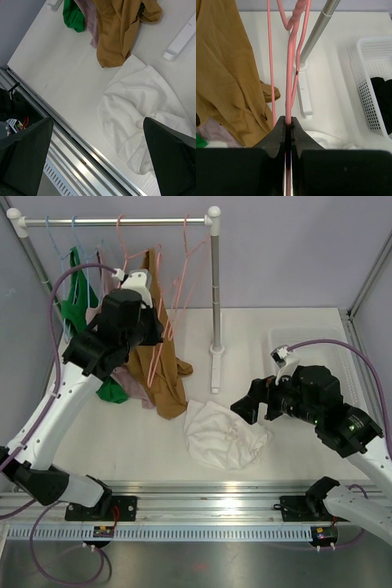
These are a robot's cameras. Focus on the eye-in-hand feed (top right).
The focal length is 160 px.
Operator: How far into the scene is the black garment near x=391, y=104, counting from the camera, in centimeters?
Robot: about 50.3 cm
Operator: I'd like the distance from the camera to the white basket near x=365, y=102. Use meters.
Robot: about 0.546 m
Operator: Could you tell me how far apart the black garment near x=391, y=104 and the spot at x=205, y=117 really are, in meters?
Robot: about 0.519 m
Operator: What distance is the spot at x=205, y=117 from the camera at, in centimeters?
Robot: about 28.4 cm
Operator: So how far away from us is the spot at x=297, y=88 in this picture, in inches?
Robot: about 20.8 in
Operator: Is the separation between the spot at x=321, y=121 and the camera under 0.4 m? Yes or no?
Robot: no
